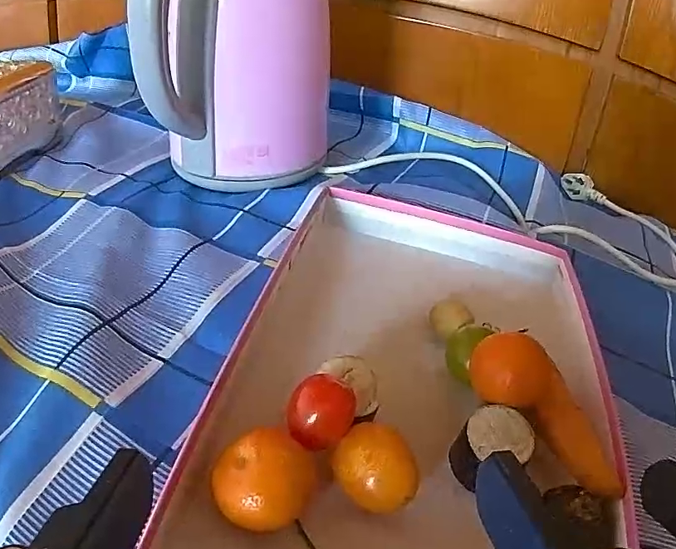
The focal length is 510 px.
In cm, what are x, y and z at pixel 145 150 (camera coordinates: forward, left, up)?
(47.3, 18.9, 12.6)

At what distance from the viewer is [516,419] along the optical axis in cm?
21.7

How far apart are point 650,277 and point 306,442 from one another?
1.086 ft

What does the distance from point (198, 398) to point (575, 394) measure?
0.688ft

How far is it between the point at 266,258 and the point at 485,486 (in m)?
0.254

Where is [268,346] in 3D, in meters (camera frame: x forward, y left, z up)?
(0.257, 0.035, -0.037)

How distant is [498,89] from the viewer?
51.6cm

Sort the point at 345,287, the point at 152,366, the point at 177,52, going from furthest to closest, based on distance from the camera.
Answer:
the point at 177,52 > the point at 345,287 > the point at 152,366

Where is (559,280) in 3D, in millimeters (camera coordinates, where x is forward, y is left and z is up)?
(346, -160, -2)

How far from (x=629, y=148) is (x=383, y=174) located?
11.46 inches

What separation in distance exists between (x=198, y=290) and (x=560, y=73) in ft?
1.433

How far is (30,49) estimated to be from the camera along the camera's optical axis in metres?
0.655

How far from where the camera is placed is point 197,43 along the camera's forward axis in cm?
34.0

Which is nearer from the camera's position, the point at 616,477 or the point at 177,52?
the point at 616,477

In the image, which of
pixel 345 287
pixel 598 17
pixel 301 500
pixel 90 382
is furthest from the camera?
pixel 598 17

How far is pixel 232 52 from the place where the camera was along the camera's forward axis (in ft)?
1.143

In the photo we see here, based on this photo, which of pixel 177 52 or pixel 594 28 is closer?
pixel 177 52

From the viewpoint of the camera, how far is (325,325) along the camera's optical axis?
289mm

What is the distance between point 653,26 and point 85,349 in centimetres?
57.9

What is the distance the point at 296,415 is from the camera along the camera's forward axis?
192mm

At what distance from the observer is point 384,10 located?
51.5 centimetres

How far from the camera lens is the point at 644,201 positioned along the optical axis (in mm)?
512

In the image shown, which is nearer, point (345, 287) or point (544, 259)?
point (345, 287)
